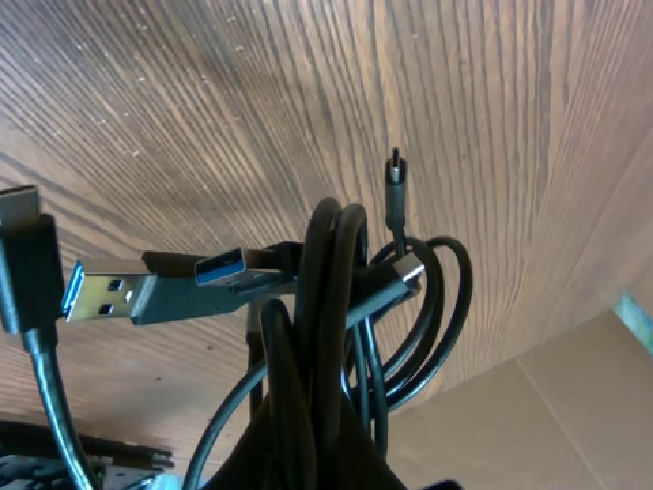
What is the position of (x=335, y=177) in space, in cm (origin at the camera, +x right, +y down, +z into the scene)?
(0.5, -4.2, 27.6)

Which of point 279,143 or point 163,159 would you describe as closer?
point 163,159

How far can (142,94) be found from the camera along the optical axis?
18.7 centimetres

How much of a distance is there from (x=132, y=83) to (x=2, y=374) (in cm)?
24.5

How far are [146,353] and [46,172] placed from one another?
19.6cm

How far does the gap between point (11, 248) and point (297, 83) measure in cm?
14.5

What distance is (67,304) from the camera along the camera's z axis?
0.414 feet

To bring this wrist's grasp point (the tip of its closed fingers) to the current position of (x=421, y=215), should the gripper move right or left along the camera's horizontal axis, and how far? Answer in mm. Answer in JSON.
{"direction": "right", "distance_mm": 77}

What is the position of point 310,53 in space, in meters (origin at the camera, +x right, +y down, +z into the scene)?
(-0.007, -0.088, 0.204)

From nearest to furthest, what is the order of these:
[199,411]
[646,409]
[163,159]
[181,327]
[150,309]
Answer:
[150,309]
[163,159]
[181,327]
[199,411]
[646,409]

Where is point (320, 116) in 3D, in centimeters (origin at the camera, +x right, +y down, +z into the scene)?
(-0.3, -6.8, 23.4)

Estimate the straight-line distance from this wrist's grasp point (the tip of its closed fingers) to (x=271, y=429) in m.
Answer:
0.028

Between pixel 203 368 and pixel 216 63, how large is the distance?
0.983ft

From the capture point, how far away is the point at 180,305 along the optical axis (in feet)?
0.488

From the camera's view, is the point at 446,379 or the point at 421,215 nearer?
the point at 421,215

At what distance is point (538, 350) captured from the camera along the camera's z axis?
88.8 cm

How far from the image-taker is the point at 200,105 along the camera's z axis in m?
0.202

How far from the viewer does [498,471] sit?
0.812m

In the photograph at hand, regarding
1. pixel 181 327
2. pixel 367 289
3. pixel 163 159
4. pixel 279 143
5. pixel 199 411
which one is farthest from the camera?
pixel 199 411

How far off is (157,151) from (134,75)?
0.041 metres

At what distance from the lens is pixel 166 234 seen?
258 mm

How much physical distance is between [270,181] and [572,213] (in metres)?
0.346

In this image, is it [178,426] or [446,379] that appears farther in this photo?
[446,379]

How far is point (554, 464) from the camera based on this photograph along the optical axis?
793mm

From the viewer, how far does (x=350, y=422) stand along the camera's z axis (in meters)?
0.072

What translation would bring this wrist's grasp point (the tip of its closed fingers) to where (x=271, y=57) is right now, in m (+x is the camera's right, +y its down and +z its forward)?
(-0.021, -0.118, 0.102)

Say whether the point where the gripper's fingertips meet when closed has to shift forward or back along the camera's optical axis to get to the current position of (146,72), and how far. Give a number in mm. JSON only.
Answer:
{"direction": "forward", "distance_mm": 86}
